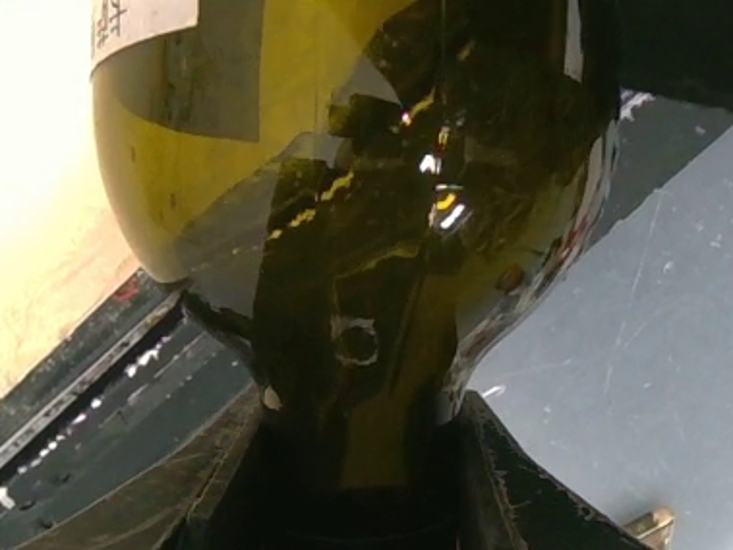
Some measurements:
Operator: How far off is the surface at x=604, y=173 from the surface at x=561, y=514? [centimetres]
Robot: Roughly 4.7 centimetres.
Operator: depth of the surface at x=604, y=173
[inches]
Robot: Around 4.3 inches.
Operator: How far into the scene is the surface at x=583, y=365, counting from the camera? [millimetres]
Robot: That's 401 millimetres.
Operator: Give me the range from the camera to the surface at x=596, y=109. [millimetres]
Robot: 102 millimetres from the camera.
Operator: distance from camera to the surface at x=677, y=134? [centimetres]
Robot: It's roughly 33.3 centimetres from the lens.
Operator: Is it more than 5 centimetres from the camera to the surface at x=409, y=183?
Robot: yes
